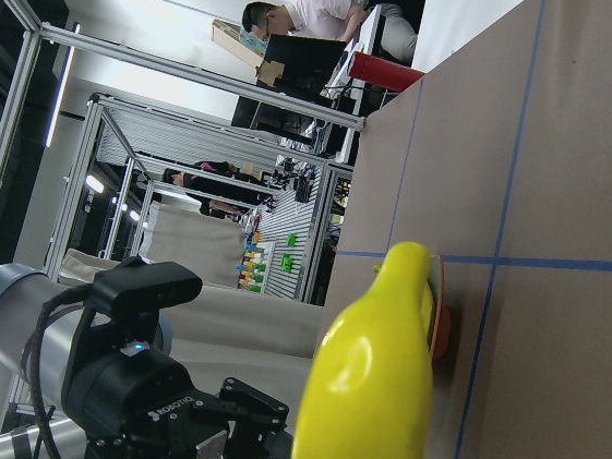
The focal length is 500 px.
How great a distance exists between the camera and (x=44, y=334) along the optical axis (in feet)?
1.239

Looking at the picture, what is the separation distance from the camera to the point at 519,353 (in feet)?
1.914

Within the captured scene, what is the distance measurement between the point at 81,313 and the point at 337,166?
1.716 metres

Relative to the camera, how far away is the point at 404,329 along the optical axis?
4.79 inches

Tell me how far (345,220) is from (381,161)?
0.856 feet

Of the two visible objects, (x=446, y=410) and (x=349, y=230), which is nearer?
(x=446, y=410)

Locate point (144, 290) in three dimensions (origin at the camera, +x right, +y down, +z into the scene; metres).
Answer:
(-0.116, 0.044, 0.361)

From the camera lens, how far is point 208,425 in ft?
1.171

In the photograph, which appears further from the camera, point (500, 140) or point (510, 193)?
point (500, 140)

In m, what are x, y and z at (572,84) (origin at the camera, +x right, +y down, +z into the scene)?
(0.318, -0.174, 0.602)

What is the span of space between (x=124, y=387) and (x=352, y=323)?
271 millimetres

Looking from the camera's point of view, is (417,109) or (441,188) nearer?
(441,188)

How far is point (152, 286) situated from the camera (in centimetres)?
36.6

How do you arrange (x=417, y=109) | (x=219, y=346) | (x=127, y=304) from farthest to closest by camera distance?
(x=219, y=346) → (x=417, y=109) → (x=127, y=304)

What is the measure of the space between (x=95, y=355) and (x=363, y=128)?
1.204m

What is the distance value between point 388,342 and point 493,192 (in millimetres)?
657

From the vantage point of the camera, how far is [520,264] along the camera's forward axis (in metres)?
0.622

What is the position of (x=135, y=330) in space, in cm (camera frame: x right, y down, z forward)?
(-13.1, 7.8, 38.7)

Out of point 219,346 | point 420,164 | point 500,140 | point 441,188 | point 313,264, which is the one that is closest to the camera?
point 500,140

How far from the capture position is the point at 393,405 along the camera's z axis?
106mm

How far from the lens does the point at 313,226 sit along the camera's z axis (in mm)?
2033

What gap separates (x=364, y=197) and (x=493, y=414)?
0.772 meters

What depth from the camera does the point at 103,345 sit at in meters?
0.370
